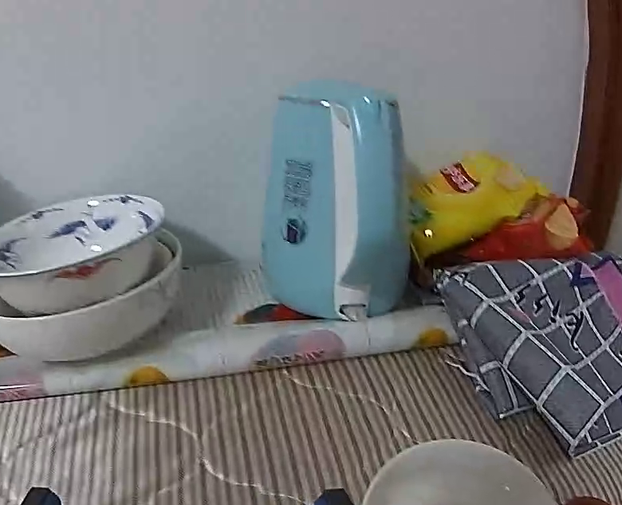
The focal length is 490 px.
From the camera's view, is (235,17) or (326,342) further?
(235,17)

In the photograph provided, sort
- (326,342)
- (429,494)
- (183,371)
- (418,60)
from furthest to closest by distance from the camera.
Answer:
(418,60)
(326,342)
(183,371)
(429,494)

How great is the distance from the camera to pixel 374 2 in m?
0.49

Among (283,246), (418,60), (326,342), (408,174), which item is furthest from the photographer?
(408,174)

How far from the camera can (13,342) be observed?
0.33 m

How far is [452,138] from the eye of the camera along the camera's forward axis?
585 mm

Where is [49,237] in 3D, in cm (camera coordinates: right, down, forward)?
(-26.0, -2.4, 44.9)

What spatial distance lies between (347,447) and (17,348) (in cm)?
26.6

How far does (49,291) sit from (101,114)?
0.21 metres

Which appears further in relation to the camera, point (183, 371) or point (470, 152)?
point (470, 152)

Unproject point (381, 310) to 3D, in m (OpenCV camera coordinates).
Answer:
(0.066, 0.051, 0.451)

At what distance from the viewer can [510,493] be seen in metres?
0.25

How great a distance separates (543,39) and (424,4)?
18.6 cm

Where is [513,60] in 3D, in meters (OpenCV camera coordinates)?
(0.270, -0.256, 0.562)

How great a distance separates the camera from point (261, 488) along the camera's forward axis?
0.961 ft

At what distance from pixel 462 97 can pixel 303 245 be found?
308mm

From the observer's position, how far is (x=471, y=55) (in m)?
0.55

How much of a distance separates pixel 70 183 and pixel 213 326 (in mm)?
217

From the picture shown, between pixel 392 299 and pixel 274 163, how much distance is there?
16.4 centimetres

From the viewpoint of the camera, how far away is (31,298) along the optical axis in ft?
1.08

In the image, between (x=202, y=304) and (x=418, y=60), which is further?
(x=418, y=60)

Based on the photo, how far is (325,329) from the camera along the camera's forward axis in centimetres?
40.3

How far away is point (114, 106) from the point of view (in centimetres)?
45.4
